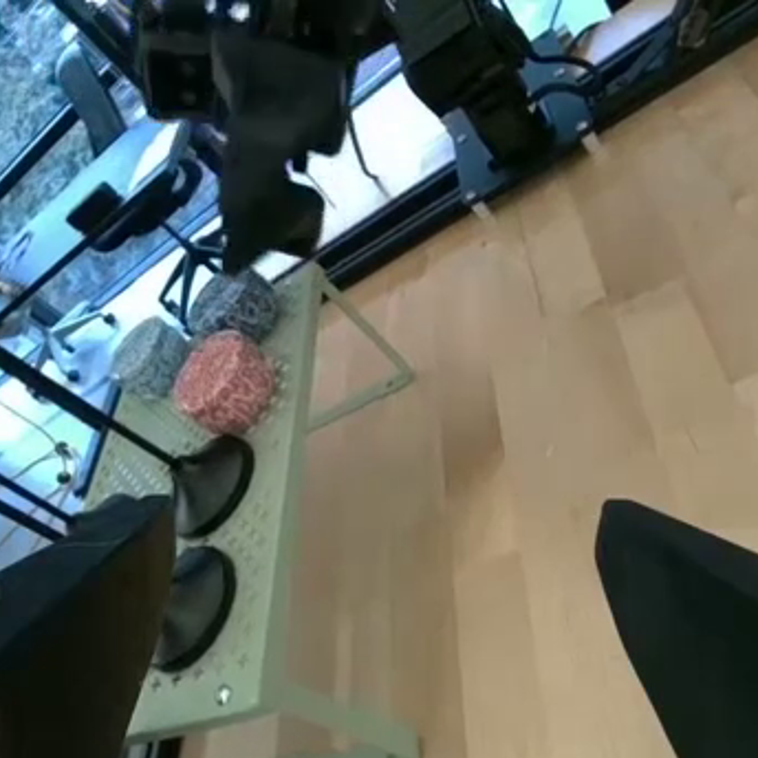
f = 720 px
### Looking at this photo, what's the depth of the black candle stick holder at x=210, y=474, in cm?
42.2 cm

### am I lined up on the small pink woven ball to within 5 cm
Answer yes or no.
No

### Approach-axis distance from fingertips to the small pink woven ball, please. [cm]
30.7 cm

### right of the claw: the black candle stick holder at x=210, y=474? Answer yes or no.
No

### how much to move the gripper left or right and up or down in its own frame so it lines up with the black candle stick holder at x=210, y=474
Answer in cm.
7.4 cm left, then 12.8 cm down

